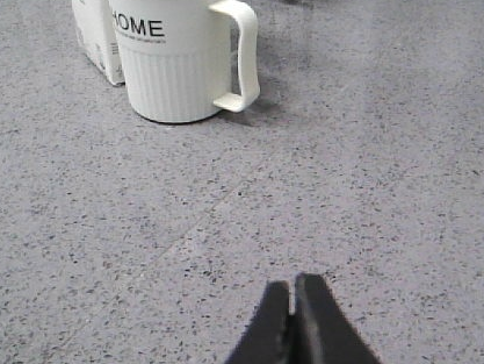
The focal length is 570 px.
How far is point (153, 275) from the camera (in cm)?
28.4
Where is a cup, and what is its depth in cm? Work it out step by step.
Pixel: (174, 9)
Endpoints: (120, 48), (255, 19)
Apparent span = √((255 - 120)² + (48 - 19)²) = 138 px
True span ≈ 9.0 cm
Distance = focal length × true span / apparent span = 570 × 9.0 / 138 = 37.2 cm
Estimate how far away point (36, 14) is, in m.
0.572
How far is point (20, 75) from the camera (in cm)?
46.0
